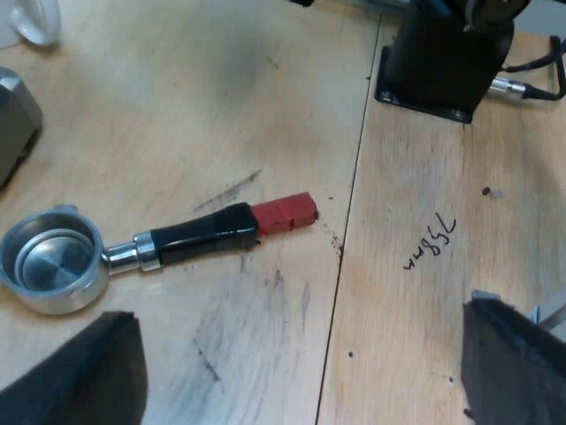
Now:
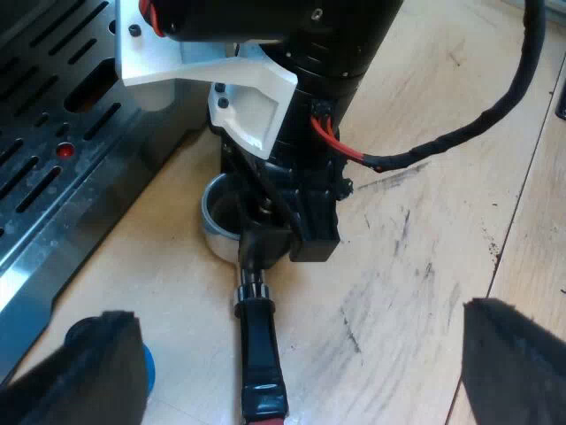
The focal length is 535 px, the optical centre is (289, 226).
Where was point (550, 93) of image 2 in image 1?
[367, 78]
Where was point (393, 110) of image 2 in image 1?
[218, 123]
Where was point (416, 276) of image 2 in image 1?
[266, 287]
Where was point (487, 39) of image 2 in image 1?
[301, 36]
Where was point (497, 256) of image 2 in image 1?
[340, 248]
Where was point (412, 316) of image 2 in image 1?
[267, 329]
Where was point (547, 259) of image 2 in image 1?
[387, 241]
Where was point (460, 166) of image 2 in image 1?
[293, 167]
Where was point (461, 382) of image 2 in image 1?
[323, 383]
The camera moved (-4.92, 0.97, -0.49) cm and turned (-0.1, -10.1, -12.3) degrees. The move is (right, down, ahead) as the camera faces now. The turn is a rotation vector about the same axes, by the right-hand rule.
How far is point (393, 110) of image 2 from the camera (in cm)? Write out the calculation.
Match in image 1: (218, 123)
Lens distortion: small
Corrected for the turn = (218, 123) rotated by (0.1, 10.1, 12.3) degrees = (336, 120)
Shift in x = 336 - 393 = -57 px
Pixels from centre = 336 - 289 = 47 px
Depth = (focal length * move right - pixels from centre * move ahead) / shift = (535 * (-4.92) - 47 * (-0.49)) / (-57) = (-2632.2 - (-23.03)) / (-57) = -2609.17 / (-57) = 45.8 cm
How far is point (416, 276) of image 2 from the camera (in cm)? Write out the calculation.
Match in image 1: (266, 287)
Lens distortion: small
Corrected for the turn = (266, 287) rotated by (0.1, 10.1, 12.3) degrees = (347, 290)
Shift in x = 347 - 416 = -69 px
Pixels from centre = 347 - 289 = 58 px
Depth = (focal length * move right - pixels from centre * move ahead) / shift = (535 * (-4.92) - 58 * (-0.49)) / (-69) = (-2632.2 - (-28.42)) / (-69) = -2603.78 / (-69) = 37.7 cm
